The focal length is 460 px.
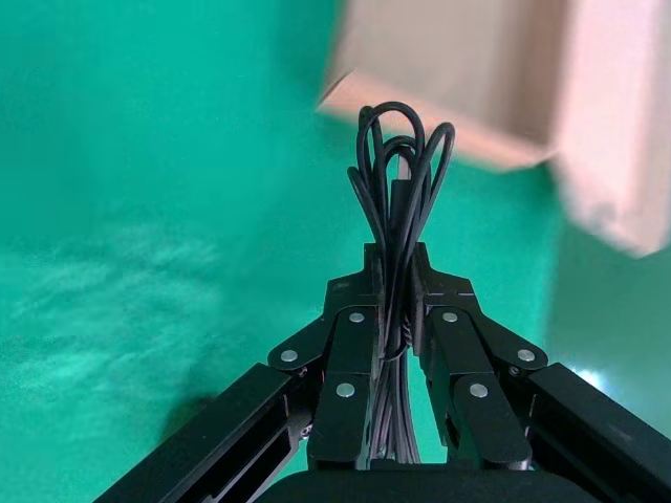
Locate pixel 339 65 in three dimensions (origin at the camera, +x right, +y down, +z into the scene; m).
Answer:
(0.003, -0.140, 0.345)

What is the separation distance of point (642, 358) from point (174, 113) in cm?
48.0

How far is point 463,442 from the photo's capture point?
0.078 m

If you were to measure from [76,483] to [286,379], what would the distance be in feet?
0.853

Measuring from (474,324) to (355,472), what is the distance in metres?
0.056

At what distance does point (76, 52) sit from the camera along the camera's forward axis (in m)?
0.289

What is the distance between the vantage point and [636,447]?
0.235 feet

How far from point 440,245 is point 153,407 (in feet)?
0.774

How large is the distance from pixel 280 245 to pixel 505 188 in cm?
20.3

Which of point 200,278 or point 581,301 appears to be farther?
point 581,301

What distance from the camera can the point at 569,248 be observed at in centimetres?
41.1

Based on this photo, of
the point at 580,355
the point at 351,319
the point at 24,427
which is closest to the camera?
the point at 351,319

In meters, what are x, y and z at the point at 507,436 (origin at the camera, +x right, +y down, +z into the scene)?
(0.029, 0.031, 0.073)

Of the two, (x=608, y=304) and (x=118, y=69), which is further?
(x=608, y=304)

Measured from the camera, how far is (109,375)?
28.8 cm

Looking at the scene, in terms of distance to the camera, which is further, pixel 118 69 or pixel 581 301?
pixel 581 301

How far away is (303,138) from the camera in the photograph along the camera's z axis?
0.334 meters

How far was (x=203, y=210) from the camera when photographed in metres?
0.310

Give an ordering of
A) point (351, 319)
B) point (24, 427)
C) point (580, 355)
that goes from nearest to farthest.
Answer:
point (351, 319)
point (24, 427)
point (580, 355)

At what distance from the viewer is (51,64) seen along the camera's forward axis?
28.5 cm

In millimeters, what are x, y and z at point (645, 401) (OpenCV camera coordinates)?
(316, 154, 440)

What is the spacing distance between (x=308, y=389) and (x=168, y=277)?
0.738 feet

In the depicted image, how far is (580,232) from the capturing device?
41.5cm
